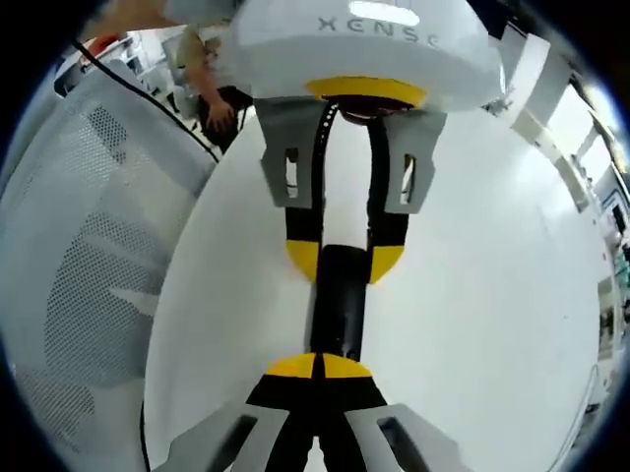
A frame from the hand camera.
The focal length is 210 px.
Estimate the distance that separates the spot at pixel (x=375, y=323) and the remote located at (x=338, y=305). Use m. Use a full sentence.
A string stretched from the spot at pixel (x=375, y=323) to the remote located at (x=338, y=305) would measure 0.039 m.
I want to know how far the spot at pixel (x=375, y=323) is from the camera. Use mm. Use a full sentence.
From where the picture was taken, the spot at pixel (x=375, y=323) is about 161 mm away.
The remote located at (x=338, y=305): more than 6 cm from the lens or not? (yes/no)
Yes.
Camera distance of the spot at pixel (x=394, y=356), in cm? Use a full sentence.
From where the picture was taken, the spot at pixel (x=394, y=356) is about 14.9 cm away.
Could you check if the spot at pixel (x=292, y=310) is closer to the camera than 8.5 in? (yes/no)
Yes.
